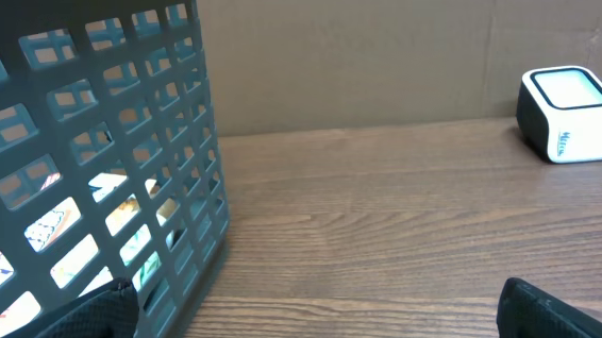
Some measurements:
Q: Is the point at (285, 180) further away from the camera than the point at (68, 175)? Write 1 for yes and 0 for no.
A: 1
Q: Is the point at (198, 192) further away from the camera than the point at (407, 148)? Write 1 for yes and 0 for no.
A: 0
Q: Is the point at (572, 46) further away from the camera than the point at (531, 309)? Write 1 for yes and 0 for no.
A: 1
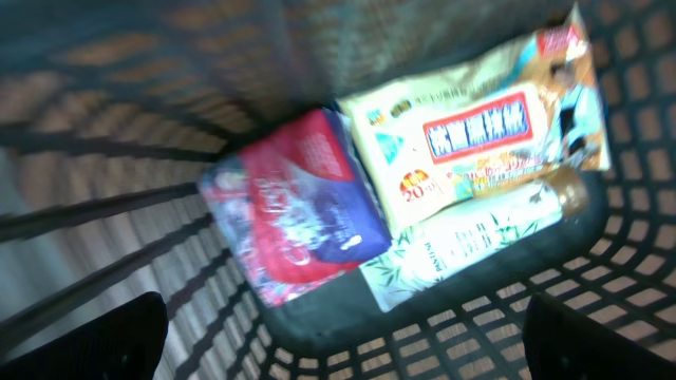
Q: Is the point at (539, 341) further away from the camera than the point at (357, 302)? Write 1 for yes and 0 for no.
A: 0
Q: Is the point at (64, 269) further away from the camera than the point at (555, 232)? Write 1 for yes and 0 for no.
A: 0
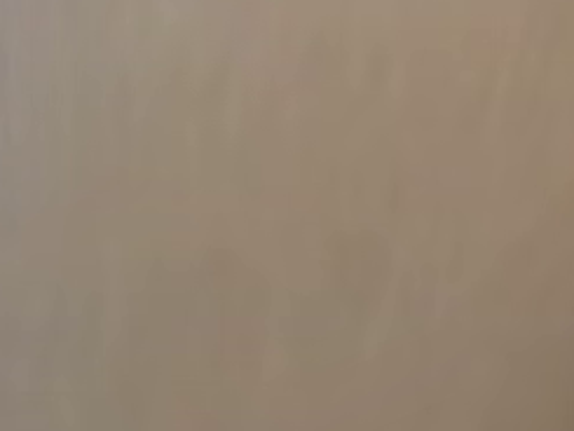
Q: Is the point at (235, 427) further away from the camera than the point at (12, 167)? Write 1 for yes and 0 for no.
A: 1
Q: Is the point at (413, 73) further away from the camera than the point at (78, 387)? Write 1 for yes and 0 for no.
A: 1
